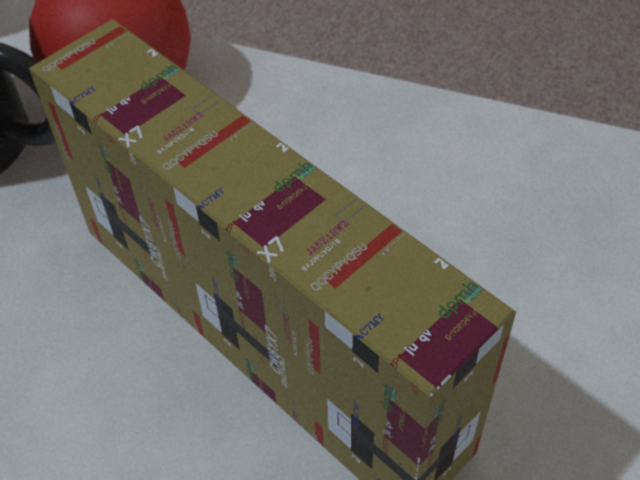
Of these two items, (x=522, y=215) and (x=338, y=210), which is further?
(x=522, y=215)

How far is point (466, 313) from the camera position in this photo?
0.773 ft

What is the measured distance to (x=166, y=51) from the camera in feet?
1.24

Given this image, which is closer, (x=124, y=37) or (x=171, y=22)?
(x=124, y=37)

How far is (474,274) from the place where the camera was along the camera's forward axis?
0.35 m

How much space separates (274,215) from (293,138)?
5.88 inches

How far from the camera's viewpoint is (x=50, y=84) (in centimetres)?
29.3

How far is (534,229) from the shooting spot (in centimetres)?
36.7

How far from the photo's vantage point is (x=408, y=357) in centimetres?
22.8

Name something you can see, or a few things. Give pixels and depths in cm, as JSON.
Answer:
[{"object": "box", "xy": [277, 262], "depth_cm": 24.7}]

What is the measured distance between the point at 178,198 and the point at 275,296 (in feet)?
0.14

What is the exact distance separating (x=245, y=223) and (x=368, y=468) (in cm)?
9.3

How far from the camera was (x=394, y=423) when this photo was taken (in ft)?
0.82

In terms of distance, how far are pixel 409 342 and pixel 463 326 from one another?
1.5 centimetres

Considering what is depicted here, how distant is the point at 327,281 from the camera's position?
0.797 ft

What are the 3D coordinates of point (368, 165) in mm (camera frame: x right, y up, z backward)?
(21, 33, -391)

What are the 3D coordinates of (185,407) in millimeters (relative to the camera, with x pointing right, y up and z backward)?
(-48, -60, -322)

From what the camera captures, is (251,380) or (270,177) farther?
(251,380)
